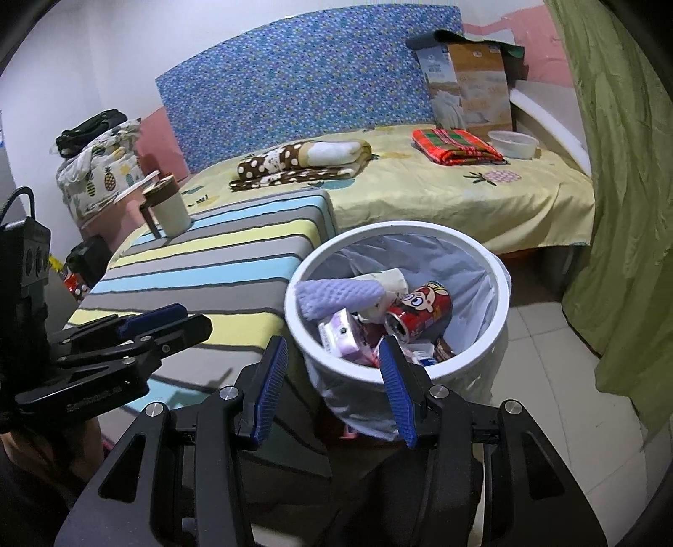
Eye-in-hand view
How much distance separates the camera from the spot at (345, 387)? -> 23.8 cm
How much distance separates the camera from the spot at (374, 314)? -> 32.6 cm
Give me the direct distance from the spot at (374, 314) to the spot at (345, 387). -> 11.5 cm
please estimate depth for the spot at (294, 268) -> 34.0 cm
From this vantage point, how far off is the spot at (198, 349)? -> 25.4 cm
Which of the spot at (432, 177) and the spot at (285, 78) is at the front, depth-wise? -> the spot at (432, 177)
What's the depth of the spot at (373, 148) in this frame? -> 101.9 cm
Say how far the spot at (373, 148) is from the spot at (294, 268). -> 91.1 cm
